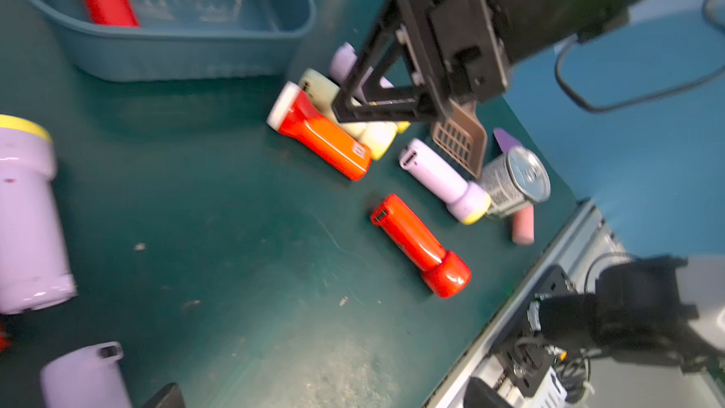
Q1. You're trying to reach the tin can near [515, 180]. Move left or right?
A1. Right, I think.

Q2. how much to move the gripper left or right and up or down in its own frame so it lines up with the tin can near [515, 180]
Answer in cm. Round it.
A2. The sideways and vertical offset from the gripper's axis to the tin can near [515, 180] is 23 cm to the right and 3 cm down.

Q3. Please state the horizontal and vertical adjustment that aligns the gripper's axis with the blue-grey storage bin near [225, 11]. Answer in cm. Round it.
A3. Move the gripper 11 cm to the left and 14 cm up.

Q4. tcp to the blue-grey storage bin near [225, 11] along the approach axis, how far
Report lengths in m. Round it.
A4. 0.33 m more.

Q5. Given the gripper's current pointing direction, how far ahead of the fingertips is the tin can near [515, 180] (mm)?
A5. It's 259 mm.

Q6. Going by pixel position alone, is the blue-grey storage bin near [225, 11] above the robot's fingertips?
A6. Yes.

